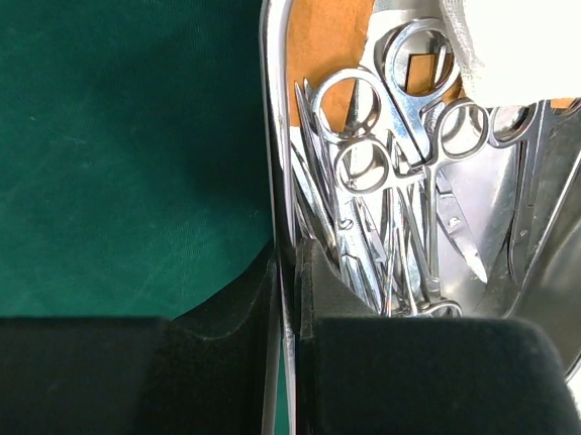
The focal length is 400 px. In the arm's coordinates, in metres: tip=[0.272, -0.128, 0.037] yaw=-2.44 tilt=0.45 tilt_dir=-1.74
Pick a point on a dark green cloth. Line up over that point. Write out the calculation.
Dark green cloth: at (127, 203)
Going straight down, the gripper lands at: (276, 215)
Gap right in the picture ~ -0.053 m
Gap up in the picture ~ 0.019 m
Picture right, in the arm's axes = (cos(yaw), sin(yaw)) = (cos(-2.44), sin(-2.44)) = (-0.764, -0.645)
Picture up, in the arm's axes = (-sin(yaw), cos(yaw)) = (0.645, -0.764)
Move = gap right * picture right + gap up * picture up = -0.053 * (-0.764, -0.645) + 0.019 * (0.645, -0.764) = (0.053, 0.020) m
New position = tip + move = (0.272, -0.128) + (0.053, 0.020) = (0.325, -0.108) m
Distance to move = sqrt(0.053**2 + 0.020**2) = 0.057 m
Lined up before moving (within 0.02 m)? 0.057 >= 0.02, so no
